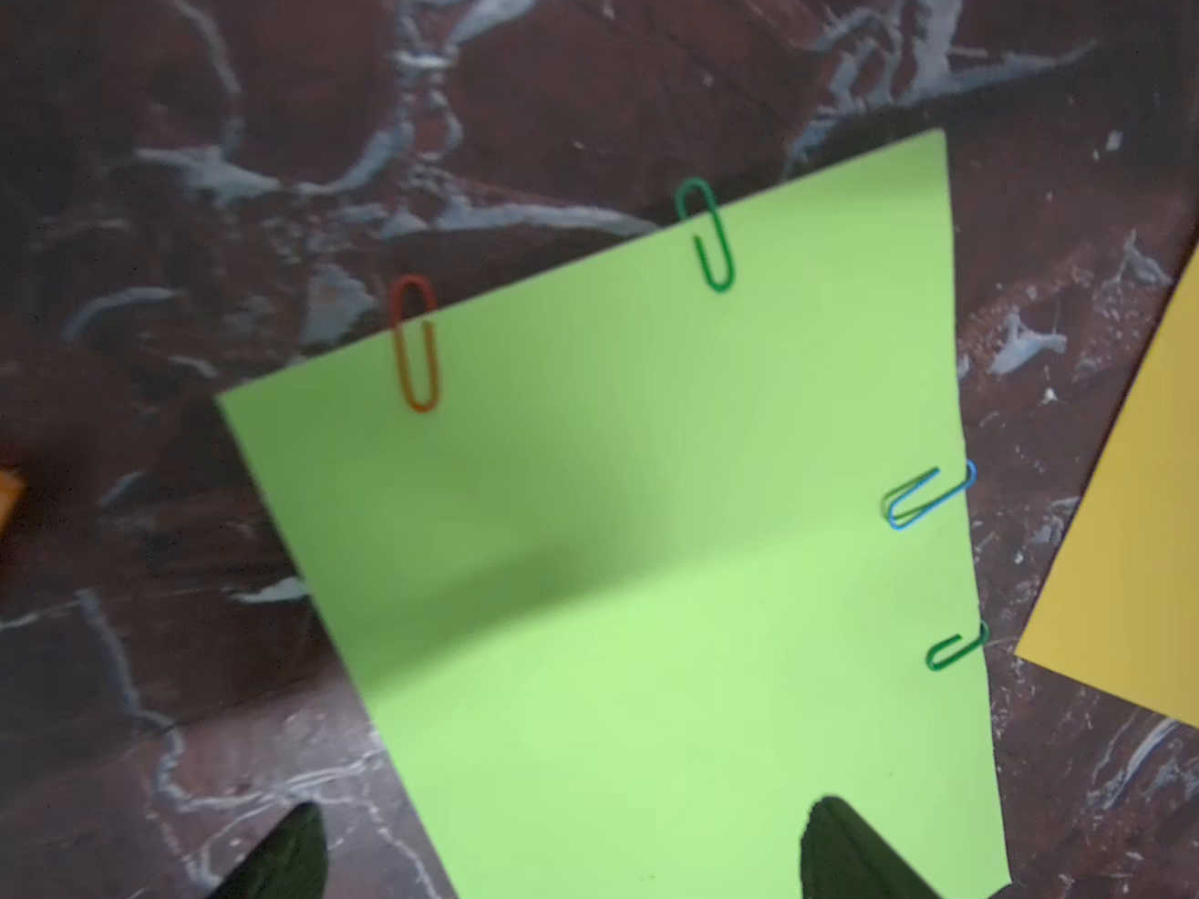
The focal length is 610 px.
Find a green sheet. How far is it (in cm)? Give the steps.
Pixel: (633, 610)
Opposite edges: (392, 755), (968, 541)
Size in the image = sqrt((968 - 392)^2 + (755 - 541)^2) = 614 px
Real size ≈ 15.1 cm
Distance = focal length * real size / size in the image = 610 * 15.1 / 614 = 15.0 cm
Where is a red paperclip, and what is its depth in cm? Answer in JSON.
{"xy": [408, 280], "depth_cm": 11.1}
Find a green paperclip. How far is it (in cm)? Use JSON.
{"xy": [693, 185], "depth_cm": 12.3}
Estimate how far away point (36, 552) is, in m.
0.10
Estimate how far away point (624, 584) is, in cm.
13.5
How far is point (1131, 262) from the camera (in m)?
0.16
